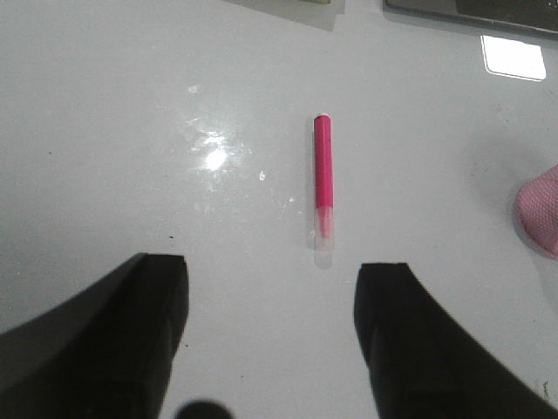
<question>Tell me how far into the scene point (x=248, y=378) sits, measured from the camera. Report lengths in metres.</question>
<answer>0.307 m.</answer>
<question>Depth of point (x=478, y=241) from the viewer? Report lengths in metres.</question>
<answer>0.380 m.</answer>
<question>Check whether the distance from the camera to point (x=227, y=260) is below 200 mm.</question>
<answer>No.</answer>
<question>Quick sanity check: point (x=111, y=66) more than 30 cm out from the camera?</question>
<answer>Yes.</answer>
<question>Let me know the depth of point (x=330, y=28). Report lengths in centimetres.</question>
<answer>46.9 cm.</answer>
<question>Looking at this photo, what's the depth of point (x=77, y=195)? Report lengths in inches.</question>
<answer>13.6 in.</answer>
